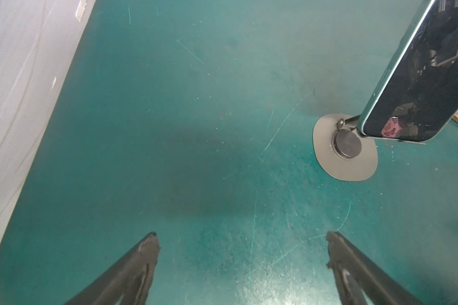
From the camera's view, which side of the phone, right or left, is farther from the gripper?
(a) left
(b) right
Answer: b
Counting everything to the gripper's right as seen by the camera, is the phone one of the things counted?
(a) no
(b) yes
Answer: b
